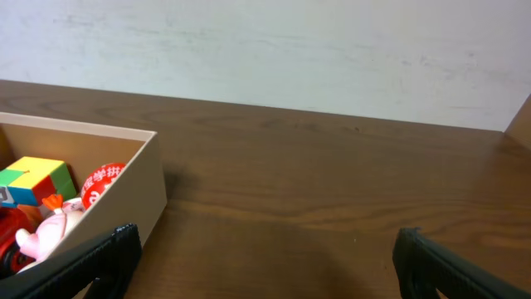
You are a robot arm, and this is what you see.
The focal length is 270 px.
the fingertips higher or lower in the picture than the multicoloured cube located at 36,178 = Lower.
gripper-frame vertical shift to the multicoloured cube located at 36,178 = Down by 7.5cm.
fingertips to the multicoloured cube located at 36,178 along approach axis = 17.0cm.
